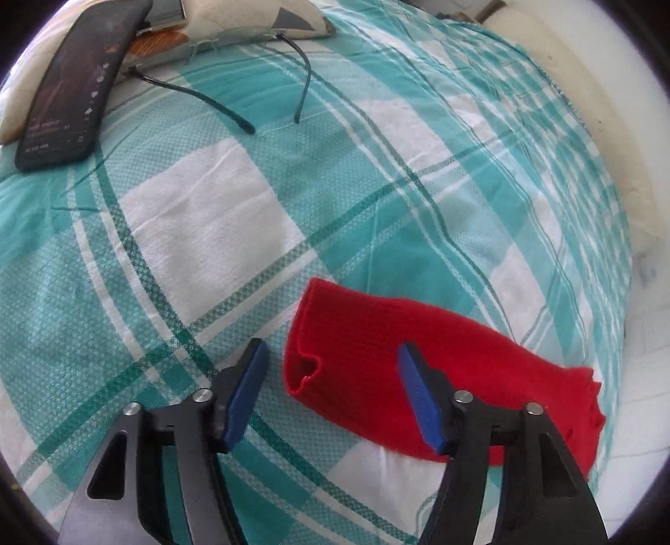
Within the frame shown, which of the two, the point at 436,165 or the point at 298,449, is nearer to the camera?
the point at 298,449

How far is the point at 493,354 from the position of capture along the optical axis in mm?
145

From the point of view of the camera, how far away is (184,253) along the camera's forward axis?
99mm

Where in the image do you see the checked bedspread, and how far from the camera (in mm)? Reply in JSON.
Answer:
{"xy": [201, 218], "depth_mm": 106}

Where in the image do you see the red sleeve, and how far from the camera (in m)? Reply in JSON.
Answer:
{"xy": [460, 349], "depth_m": 0.138}

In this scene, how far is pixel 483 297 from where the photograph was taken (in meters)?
0.164

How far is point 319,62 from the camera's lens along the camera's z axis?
17.8 cm

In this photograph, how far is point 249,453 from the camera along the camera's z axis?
8.6 cm

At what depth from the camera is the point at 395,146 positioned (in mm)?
171

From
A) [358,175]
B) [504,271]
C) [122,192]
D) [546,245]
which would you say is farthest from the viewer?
[546,245]

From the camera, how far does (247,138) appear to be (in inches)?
5.02

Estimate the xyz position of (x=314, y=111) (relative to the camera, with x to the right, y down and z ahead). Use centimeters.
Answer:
(-1.2, -11.5, 15.2)

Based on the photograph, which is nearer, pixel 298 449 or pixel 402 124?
pixel 298 449

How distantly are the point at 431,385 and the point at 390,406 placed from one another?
0.047 m

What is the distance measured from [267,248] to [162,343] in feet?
0.207

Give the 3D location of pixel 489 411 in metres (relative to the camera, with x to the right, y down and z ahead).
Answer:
(0.050, 0.042, 0.063)

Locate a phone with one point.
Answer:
[80, 80]

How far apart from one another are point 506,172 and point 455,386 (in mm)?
253

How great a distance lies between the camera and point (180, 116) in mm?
115

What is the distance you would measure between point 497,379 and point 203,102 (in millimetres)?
270
